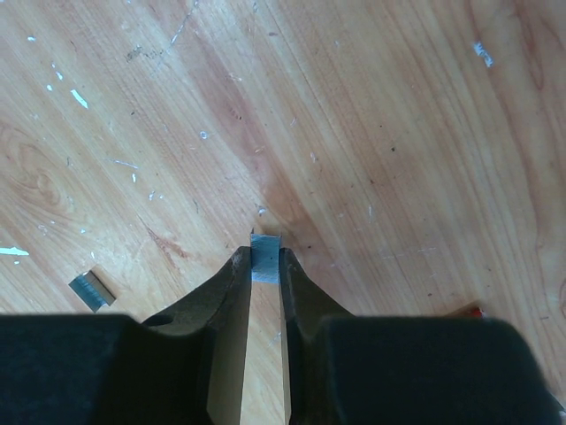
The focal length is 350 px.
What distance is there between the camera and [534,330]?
155mm

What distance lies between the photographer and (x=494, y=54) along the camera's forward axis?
0.11 meters

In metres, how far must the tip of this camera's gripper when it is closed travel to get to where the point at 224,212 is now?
0.03

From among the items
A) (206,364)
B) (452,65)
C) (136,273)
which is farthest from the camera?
(136,273)

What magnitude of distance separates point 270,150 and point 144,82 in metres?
0.06

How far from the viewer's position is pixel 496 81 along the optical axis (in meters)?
0.12

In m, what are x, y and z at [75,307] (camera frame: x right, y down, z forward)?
(-0.118, 0.056, 0.197)

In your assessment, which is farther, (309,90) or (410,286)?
(410,286)

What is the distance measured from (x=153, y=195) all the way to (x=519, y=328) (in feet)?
0.58

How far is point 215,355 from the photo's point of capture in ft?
0.20

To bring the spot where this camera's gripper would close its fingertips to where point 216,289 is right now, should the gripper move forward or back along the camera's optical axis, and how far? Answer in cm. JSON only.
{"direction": "back", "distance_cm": 5.3}

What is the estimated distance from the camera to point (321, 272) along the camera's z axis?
0.16m

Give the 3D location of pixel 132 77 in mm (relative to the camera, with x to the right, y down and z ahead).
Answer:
(-58, -52, 134)

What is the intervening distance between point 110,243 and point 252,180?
84mm

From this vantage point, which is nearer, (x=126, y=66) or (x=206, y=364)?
(x=206, y=364)

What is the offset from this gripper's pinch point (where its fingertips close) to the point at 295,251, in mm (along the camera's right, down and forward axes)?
(13, -1, 8)

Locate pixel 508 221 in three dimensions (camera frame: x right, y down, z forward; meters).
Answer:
(0.090, 0.005, 0.135)

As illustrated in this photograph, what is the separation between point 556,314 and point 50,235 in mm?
244

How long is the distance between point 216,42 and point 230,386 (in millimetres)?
111

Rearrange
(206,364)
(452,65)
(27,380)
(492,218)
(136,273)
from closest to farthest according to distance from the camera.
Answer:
(27,380)
(206,364)
(452,65)
(492,218)
(136,273)

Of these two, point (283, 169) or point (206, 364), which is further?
point (283, 169)

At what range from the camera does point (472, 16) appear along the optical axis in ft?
0.35

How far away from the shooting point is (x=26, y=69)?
0.14 m

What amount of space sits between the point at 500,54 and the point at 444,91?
1.9 centimetres

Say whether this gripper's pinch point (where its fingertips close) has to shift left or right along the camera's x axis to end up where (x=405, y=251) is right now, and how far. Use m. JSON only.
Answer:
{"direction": "right", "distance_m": 0.060}

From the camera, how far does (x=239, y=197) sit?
14.9cm

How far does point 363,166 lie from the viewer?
5.31 inches
